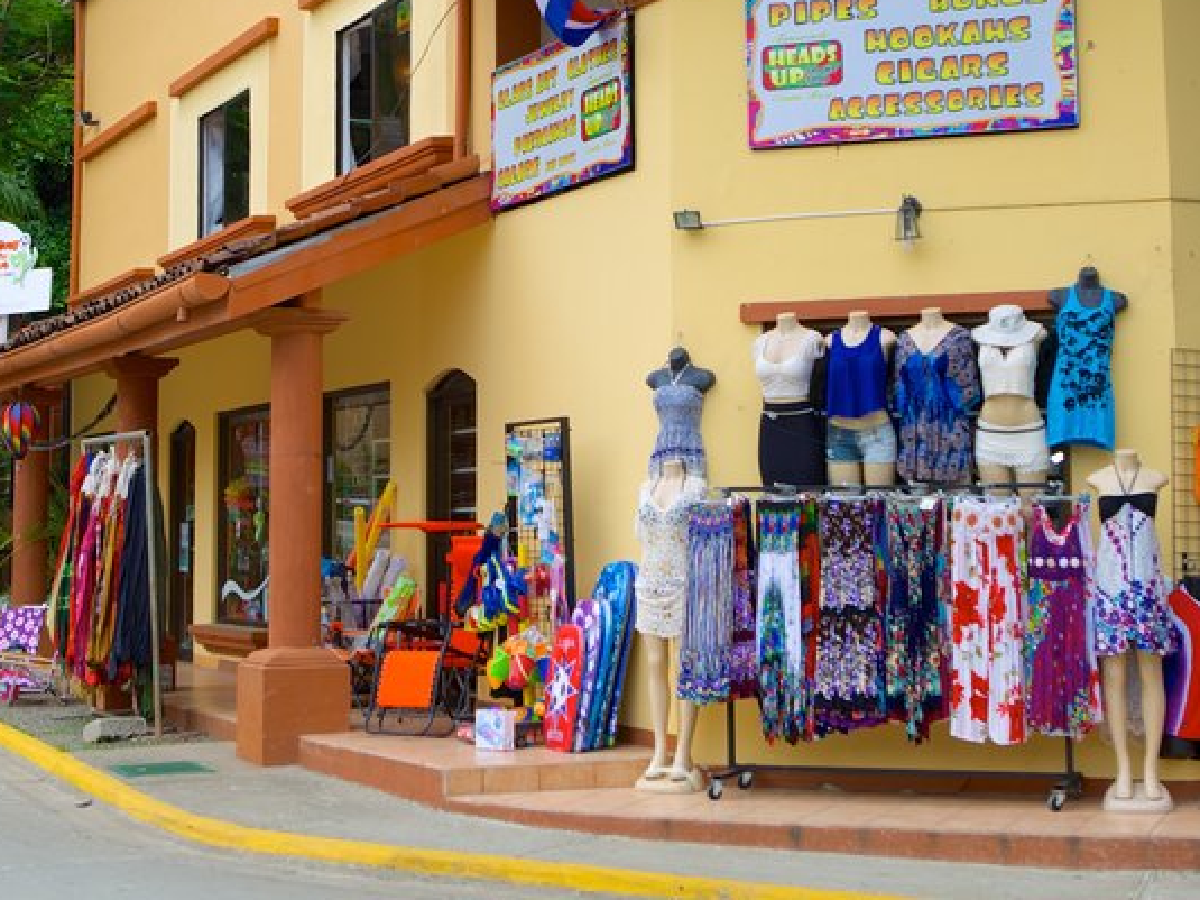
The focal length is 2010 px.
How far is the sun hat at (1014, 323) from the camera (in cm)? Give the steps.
Edges: (972, 331), (1047, 331)
Real size ≈ 38.2 cm
Apparent size = 1047 − 972 = 75 px
Depth = focal length × real size / apparent size = 2010 × 38.2 / 75 = 1023.8 cm
